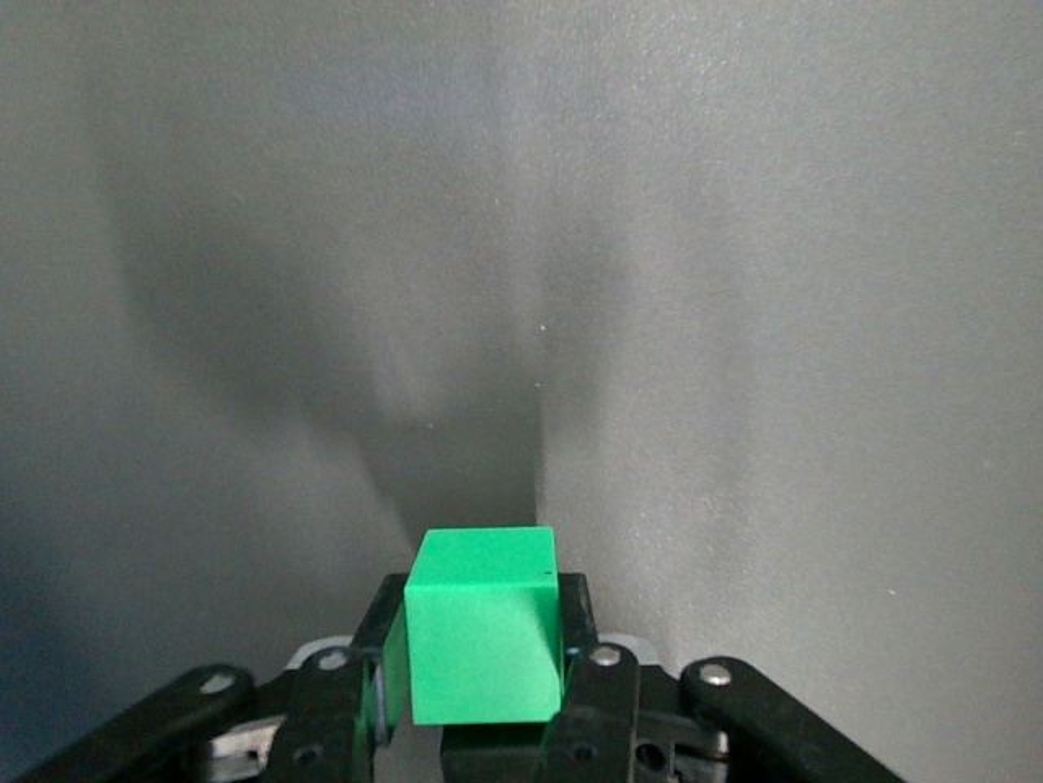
Prompt: Width across the cube seen at (484, 623), please. I need it in meters. A rough figure will do.
Response: 0.03

Prompt: The cube seen at (484, 623) is how far from the camera? I need it in meters. A rough figure will do.
Response: 0.14

